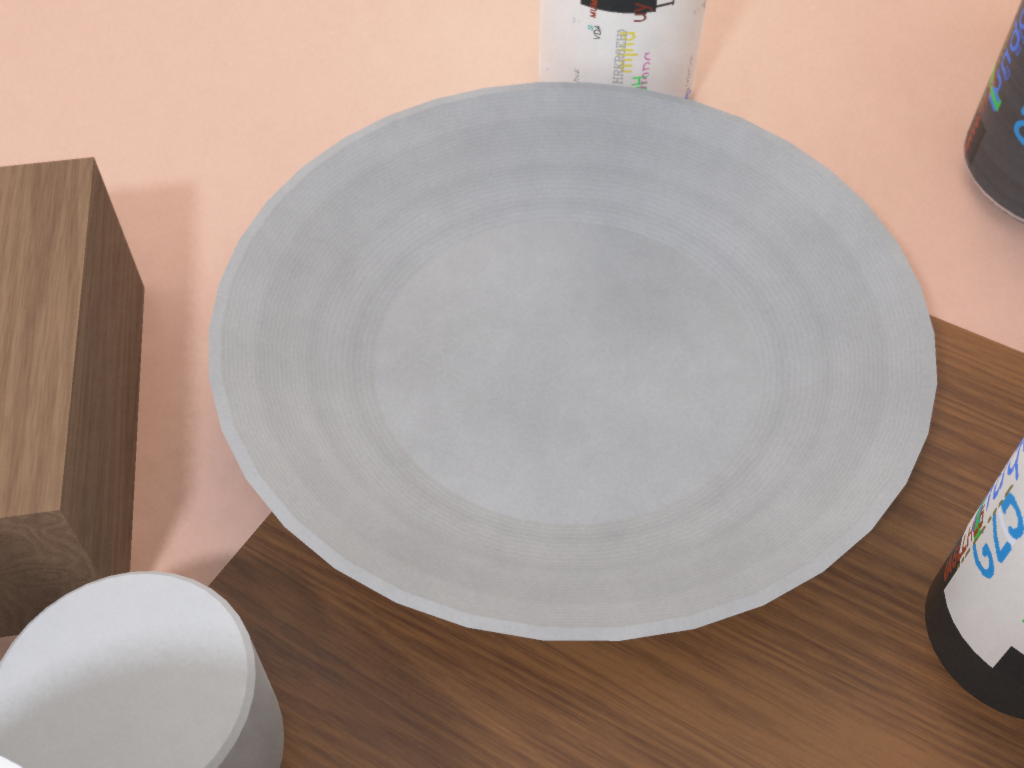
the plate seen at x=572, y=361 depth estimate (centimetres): 30.8
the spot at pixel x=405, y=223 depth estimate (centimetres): 33.2
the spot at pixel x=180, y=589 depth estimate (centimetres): 22.9
